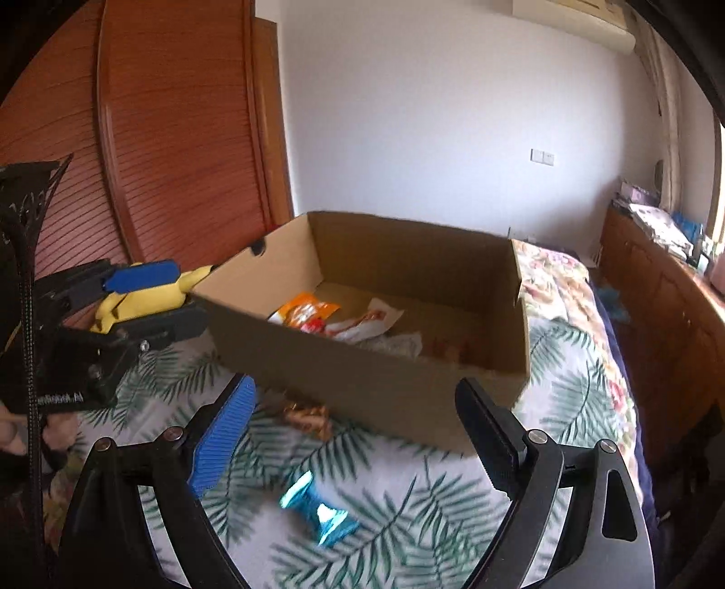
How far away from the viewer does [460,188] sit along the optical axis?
68.80 inches

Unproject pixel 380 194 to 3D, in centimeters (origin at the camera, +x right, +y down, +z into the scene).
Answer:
(19.7, -80.2, 201.0)

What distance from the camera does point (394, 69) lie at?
4.560 ft

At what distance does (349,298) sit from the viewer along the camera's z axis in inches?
17.02

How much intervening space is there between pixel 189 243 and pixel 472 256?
3.137 feet

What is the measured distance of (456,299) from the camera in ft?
1.275

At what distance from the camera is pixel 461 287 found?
0.375 metres

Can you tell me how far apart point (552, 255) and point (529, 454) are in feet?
4.326

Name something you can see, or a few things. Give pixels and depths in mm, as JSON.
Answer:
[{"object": "leaf-print bedspread", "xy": [408, 512], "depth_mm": 181}]

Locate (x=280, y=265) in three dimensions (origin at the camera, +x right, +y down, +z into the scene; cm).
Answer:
(-10.3, -4.8, 37.5)

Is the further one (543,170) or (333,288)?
(543,170)

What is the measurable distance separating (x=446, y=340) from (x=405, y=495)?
206mm

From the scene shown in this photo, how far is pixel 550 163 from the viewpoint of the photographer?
53.41 inches

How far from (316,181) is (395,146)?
731 mm

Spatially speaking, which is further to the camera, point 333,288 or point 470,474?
point 333,288

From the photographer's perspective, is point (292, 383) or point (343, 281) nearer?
point (292, 383)

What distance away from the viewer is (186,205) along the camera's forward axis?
32.90 inches

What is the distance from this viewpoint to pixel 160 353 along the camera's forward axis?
342 mm
